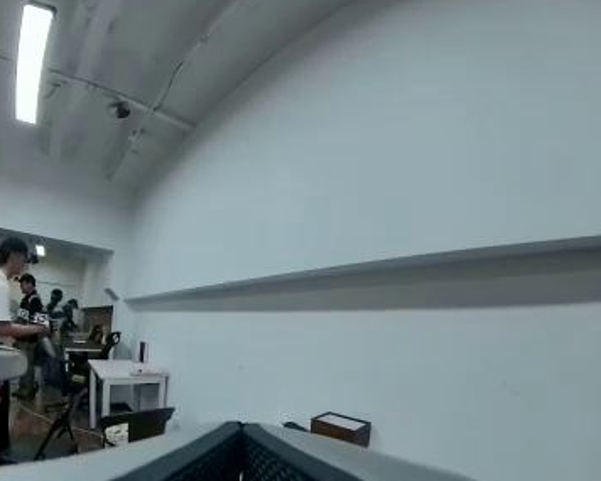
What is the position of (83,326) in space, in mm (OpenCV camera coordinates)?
(-3757, 1344, 3287)

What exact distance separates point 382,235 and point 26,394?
4170mm

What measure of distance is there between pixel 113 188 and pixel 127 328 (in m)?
1.90

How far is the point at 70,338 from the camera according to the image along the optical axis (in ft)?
9.10

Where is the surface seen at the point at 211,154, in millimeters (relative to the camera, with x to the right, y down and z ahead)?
(-643, -672, 1877)

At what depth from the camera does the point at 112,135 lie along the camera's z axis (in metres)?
2.35

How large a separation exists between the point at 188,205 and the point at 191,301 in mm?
768

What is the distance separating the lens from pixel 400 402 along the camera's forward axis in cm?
81.8

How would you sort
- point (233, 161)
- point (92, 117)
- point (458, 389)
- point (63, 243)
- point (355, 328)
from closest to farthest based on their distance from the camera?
point (458, 389)
point (355, 328)
point (233, 161)
point (92, 117)
point (63, 243)

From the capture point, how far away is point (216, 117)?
1999 millimetres

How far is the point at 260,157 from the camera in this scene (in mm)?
1466

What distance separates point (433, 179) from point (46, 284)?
5577 millimetres

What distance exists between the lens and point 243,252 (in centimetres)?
133.3

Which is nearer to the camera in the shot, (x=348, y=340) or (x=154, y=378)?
(x=348, y=340)

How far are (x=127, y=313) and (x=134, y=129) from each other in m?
2.21

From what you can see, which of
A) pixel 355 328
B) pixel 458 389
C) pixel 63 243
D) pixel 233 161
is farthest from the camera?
pixel 63 243

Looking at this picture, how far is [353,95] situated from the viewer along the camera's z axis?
1.16 meters

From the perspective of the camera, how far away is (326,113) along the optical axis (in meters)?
1.23

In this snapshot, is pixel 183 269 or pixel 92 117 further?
pixel 92 117

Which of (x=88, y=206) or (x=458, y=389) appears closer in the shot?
(x=458, y=389)

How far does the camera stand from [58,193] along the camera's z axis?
7.670 ft

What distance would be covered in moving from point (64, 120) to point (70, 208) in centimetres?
109.2

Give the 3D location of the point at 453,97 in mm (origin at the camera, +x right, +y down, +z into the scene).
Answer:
(559, -534, 875)
